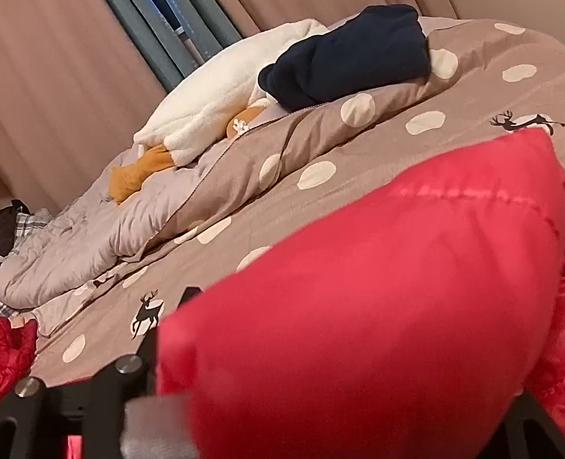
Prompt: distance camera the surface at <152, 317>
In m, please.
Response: Around 0.476 metres.

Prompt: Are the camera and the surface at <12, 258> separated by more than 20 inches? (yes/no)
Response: yes

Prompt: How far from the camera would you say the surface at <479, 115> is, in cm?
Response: I'd say 41.1 centimetres.

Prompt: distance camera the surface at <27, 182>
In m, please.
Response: Estimated at 1.381 metres.

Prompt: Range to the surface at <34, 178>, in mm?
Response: It's about 1381 millimetres away.

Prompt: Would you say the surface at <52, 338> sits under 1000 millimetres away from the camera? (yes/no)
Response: yes

